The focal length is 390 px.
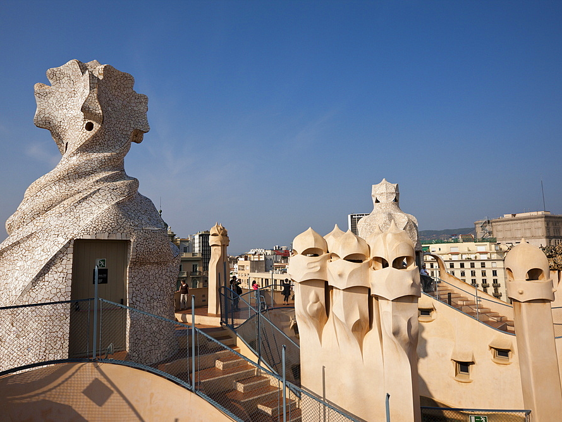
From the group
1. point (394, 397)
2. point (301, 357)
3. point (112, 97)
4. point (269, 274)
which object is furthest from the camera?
point (269, 274)

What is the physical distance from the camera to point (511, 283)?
7.04m

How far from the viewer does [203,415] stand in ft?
22.3

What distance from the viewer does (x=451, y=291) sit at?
56.4ft

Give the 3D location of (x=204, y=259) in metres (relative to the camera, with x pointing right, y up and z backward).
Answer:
(-11.87, -7.49, -60.02)

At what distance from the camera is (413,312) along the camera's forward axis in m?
6.25

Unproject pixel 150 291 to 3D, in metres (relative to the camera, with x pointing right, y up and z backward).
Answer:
(-2.95, -1.83, -8.74)

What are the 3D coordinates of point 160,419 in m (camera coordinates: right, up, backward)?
(-2.17, -3.74, -6.94)

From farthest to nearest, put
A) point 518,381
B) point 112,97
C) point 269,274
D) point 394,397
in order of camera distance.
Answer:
point 269,274 > point 518,381 > point 112,97 > point 394,397

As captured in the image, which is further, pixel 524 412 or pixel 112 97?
pixel 112 97

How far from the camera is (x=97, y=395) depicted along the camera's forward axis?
22.7ft

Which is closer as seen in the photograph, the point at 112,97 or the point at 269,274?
the point at 112,97

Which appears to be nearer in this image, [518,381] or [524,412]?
[524,412]

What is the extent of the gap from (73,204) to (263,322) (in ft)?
17.8

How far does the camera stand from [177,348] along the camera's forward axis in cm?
924

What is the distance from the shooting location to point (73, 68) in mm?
9808

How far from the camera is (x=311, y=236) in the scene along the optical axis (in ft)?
23.7

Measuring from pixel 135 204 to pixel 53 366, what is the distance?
3.69 meters

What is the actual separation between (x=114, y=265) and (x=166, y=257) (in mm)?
1114

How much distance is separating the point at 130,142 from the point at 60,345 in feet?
16.6

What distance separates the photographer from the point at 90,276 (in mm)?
8272

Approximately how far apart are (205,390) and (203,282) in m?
38.1

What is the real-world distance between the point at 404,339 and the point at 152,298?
218 inches
